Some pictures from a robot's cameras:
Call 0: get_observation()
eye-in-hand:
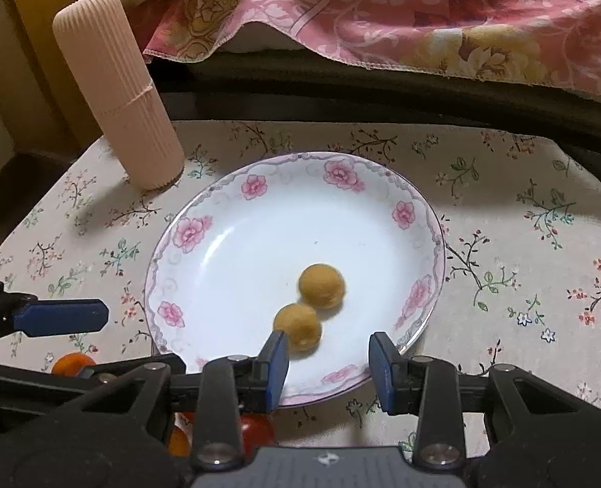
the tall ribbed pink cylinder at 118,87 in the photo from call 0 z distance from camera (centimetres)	25
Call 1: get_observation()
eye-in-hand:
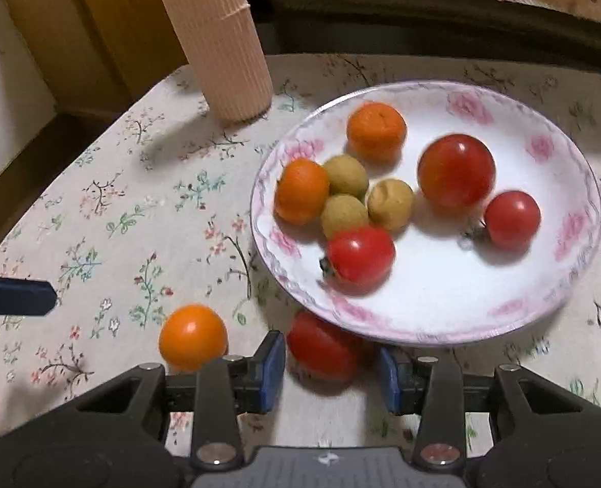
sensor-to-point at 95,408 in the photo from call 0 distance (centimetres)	7
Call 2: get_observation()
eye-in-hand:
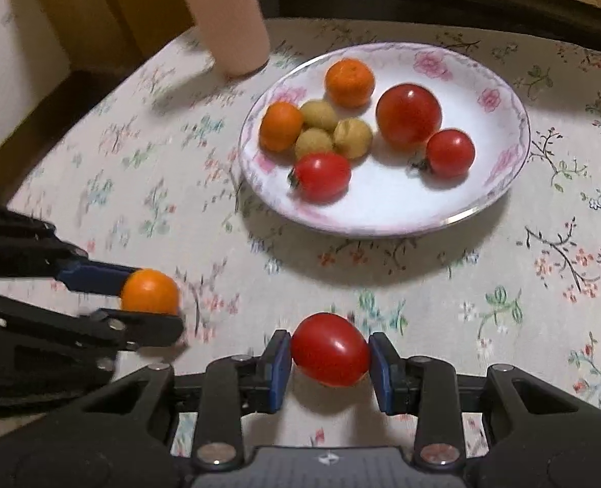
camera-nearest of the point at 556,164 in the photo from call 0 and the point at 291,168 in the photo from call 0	point at 556,164 in the photo from call 0
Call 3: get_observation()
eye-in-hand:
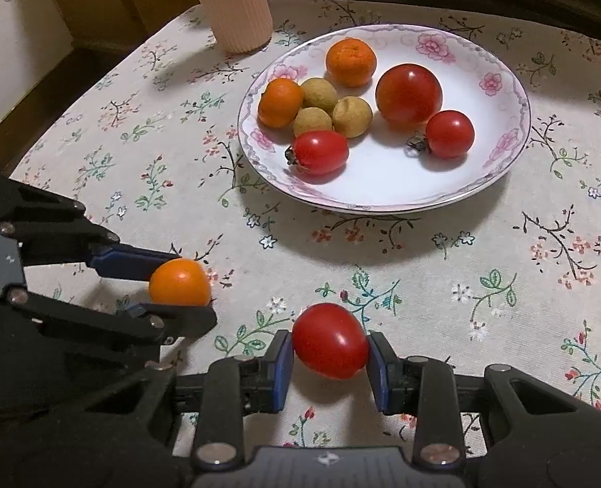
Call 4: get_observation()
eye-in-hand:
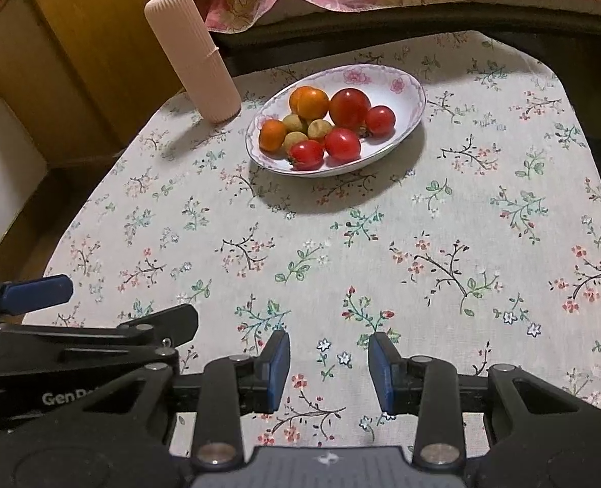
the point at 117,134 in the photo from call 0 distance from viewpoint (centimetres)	29
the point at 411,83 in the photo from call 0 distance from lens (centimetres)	26
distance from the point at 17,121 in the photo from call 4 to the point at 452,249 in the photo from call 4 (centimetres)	124
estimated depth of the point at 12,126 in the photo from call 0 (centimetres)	79
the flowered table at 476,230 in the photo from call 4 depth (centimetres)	26
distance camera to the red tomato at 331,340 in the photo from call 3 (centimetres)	13
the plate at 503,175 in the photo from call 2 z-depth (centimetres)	18
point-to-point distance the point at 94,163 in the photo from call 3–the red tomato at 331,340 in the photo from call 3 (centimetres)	28
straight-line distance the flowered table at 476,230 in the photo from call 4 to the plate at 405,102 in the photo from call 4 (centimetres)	16
